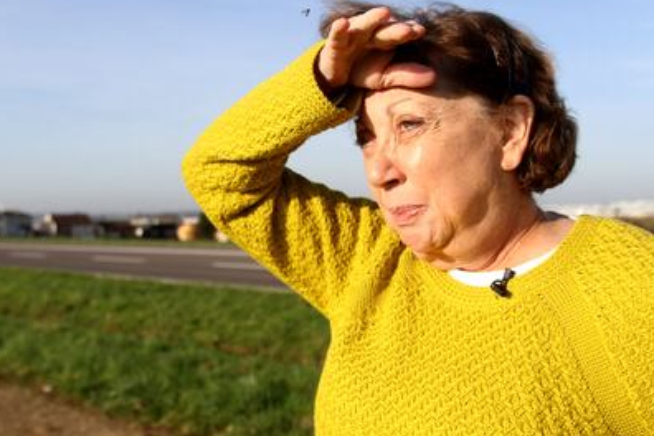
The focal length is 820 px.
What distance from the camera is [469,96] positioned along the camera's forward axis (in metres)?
1.46

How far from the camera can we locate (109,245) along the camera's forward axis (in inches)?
1228

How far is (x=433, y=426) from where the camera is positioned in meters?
1.39

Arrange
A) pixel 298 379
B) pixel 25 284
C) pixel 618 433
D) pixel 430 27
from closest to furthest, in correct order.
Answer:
pixel 618 433 < pixel 430 27 < pixel 298 379 < pixel 25 284

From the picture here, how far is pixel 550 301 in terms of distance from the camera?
1359 mm

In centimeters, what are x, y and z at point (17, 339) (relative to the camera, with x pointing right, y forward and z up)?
(-309, 796, -121)

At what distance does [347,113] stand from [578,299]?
56 cm

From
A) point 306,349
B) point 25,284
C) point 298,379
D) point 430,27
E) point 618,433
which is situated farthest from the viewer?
point 25,284

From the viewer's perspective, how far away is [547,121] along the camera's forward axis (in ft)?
4.98

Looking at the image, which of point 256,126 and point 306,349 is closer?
point 256,126

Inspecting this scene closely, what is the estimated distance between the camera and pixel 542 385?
4.26 ft

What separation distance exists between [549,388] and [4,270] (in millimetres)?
17265

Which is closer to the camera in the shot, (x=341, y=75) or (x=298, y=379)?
(x=341, y=75)

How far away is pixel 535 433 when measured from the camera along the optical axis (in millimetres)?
1282

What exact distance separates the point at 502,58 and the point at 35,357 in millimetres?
6790

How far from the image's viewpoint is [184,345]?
7.73 meters

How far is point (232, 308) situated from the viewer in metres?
10.3

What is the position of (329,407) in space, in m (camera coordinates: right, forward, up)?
(0.00, 1.59, -0.37)

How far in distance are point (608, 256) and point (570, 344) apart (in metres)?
0.16

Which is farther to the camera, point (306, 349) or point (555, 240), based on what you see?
point (306, 349)

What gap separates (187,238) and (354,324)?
120 ft

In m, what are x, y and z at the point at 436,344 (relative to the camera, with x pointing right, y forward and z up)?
(0.19, 1.46, -0.22)

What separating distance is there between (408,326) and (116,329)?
875 centimetres
